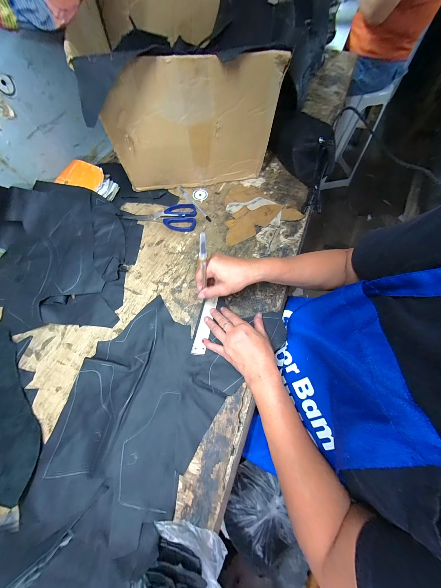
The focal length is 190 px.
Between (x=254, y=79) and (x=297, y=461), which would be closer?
(x=297, y=461)

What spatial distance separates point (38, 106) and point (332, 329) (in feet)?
2.372

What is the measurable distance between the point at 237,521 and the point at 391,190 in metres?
2.160

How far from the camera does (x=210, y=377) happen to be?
32.0cm

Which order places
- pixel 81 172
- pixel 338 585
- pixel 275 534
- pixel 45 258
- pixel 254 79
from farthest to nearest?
pixel 275 534 → pixel 81 172 → pixel 45 258 → pixel 254 79 → pixel 338 585

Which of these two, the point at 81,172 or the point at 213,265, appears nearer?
the point at 213,265

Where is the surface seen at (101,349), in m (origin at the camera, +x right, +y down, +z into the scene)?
(-0.217, 0.101, 0.342)

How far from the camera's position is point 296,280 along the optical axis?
0.341 metres

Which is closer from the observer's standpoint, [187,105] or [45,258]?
[187,105]

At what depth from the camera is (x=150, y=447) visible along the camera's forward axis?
0.908 feet

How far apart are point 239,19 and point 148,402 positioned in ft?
2.845

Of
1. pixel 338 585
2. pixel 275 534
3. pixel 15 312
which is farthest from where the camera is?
pixel 275 534

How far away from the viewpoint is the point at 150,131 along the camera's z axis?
0.365 metres

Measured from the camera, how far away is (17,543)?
232mm

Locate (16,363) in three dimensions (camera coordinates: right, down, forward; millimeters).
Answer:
(-365, 125, 335)

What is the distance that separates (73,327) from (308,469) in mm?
438

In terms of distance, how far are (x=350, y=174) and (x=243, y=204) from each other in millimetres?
1614

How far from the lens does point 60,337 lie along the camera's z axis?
35.5cm

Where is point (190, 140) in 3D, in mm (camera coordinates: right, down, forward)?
(-63, -323, 394)

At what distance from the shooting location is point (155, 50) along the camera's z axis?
275mm

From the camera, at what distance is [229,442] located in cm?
29.1

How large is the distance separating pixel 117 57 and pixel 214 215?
0.282 metres

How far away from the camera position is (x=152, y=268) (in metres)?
0.415
